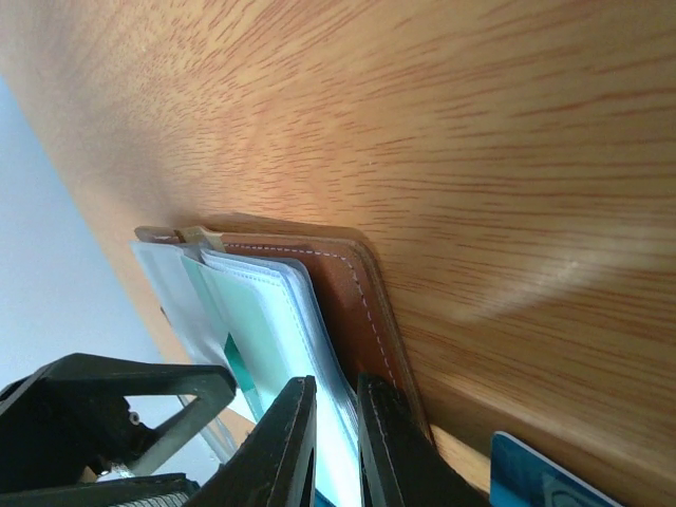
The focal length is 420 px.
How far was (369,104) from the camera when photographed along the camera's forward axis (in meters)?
0.06

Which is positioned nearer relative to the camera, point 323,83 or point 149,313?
point 323,83

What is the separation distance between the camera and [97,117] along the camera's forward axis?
0.19 meters

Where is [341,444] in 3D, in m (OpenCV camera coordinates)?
(0.002, 0.050, 0.107)

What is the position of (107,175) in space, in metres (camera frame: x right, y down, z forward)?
(-0.136, -0.044, 0.245)

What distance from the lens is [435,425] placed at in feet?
0.28

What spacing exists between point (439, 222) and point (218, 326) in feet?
0.39

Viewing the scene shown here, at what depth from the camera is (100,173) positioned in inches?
10.23

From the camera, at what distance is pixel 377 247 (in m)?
0.07

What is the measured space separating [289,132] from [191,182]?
6.8 centimetres

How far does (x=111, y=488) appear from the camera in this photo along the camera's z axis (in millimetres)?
116

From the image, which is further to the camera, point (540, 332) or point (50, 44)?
point (50, 44)

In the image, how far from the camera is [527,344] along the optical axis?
0.06 m

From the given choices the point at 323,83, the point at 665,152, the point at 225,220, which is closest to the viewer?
the point at 665,152

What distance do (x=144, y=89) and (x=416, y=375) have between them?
114mm

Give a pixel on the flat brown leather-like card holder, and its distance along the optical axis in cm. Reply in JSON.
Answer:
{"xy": [344, 279], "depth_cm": 8.1}

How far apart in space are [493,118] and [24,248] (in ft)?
2.20

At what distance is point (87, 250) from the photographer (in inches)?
23.50
